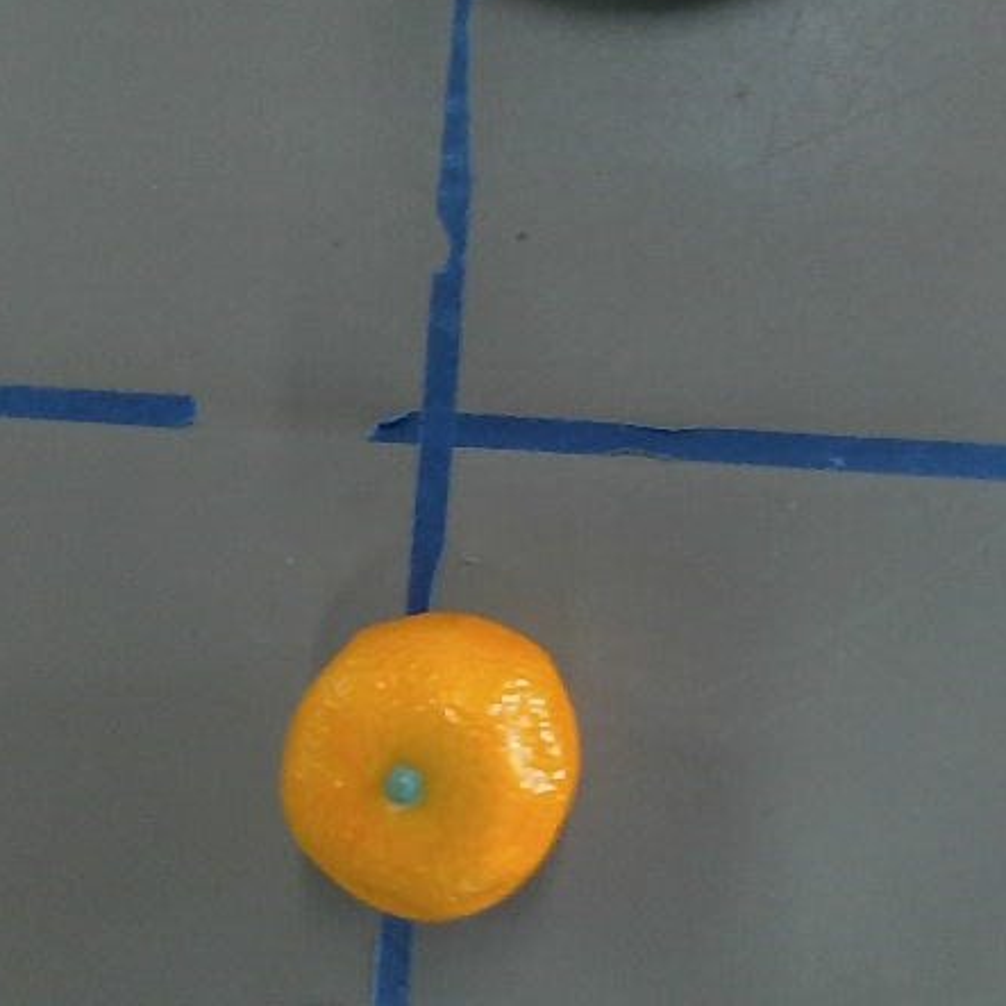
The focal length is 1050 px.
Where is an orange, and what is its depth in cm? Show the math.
Location: (430, 766)
Edges: (364, 900), (501, 626)
Apparent span = √((501 − 364)² + (900 − 626)²) = 306 px
Real span ≈ 7.1 cm
Depth = focal length × real span ÷ apparent span = 1050 × 7.1 ÷ 306 = 24.4 cm
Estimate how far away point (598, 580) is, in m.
0.30
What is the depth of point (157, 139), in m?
0.32
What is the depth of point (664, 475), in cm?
29.6
